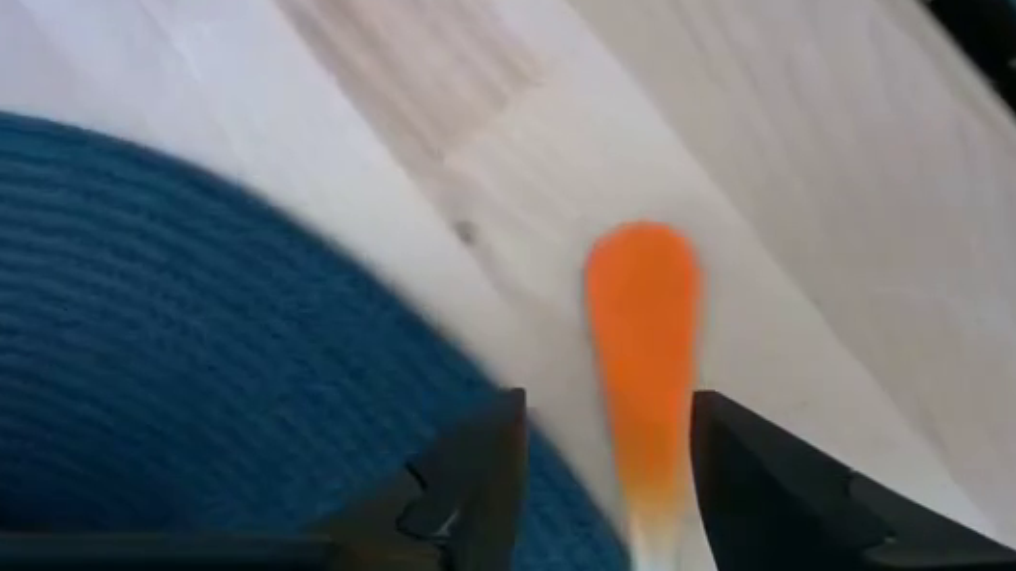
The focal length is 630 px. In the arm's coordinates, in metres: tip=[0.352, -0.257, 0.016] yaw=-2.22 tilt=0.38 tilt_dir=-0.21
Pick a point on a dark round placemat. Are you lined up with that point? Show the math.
Dark round placemat: at (191, 380)
Spot straight below the gripper: (618, 400)
Offset right in the picture ≈ -0.101 m
Offset up in the picture ≈ 0.002 m
Picture right, in the arm's axes = (cos(yaw), sin(yaw)) = (cos(-2.22), sin(-2.22)) = (-0.605, -0.797)
Picture up, in the arm's axes = (-sin(yaw), cos(yaw)) = (0.797, -0.605)
Move = offset right × picture right + offset up × picture up = -0.101 × (-0.605, -0.797) + 0.002 × (0.797, -0.605) = (0.063, 0.079) m
Goal = tip + move = (0.352, -0.257) + (0.063, 0.079) = (0.415, -0.178) m
Length of the move = √(0.063² + 0.079²) = 0.101 m
Lined up (within 0.02 m)? 0.101 ≥ 0.02, so no
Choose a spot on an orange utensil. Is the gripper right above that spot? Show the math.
Orange utensil: at (642, 274)
Spot straight below the gripper: (618, 400)
Offset right in the picture ≈ 0.004 m
Offset up in the picture ≈ 0.027 m
Picture right, in the arm's axes = (cos(yaw), sin(yaw)) = (cos(-2.22), sin(-2.22)) = (-0.605, -0.797)
Picture up, in the arm's axes = (-sin(yaw), cos(yaw)) = (0.797, -0.605)
Move = offset right × picture right + offset up × picture up = 0.004 × (-0.605, -0.797) + 0.027 × (0.797, -0.605) = (0.019, -0.020) m
Goal = tip + move = (0.352, -0.257) + (0.019, -0.020) = (0.371, -0.277) m
Length of the move = √(0.019² + (-0.020)²) = 0.028 m
Lined up (within 0.02 m)? 0.028 ≥ 0.02, so no
